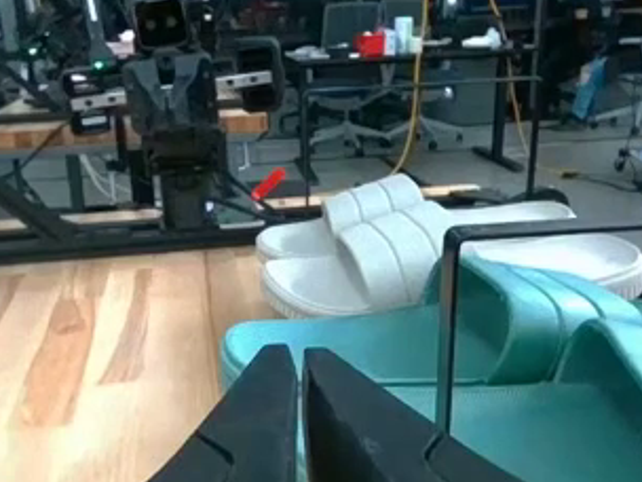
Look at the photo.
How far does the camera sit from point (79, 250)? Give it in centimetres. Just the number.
73
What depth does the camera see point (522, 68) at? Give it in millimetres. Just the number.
4850
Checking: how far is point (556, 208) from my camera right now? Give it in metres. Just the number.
0.56
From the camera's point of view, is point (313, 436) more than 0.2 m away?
no
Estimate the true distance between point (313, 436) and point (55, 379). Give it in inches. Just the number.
17
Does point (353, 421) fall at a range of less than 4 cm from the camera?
no
